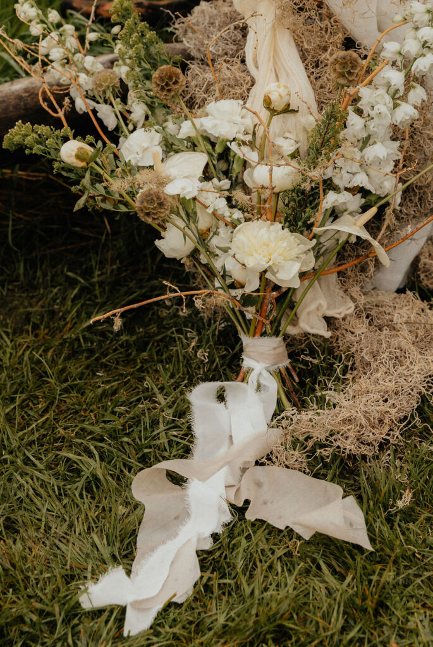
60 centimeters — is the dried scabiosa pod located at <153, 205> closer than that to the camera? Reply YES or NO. NO.
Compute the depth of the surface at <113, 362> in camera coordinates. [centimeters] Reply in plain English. 128.9 centimeters or so.
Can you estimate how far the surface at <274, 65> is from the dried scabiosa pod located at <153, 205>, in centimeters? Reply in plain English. I'd say 27.7 centimeters.
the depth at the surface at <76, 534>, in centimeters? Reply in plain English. Estimated at 105.9 centimeters.
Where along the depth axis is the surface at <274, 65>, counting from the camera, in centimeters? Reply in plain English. That's 115.3 centimeters.
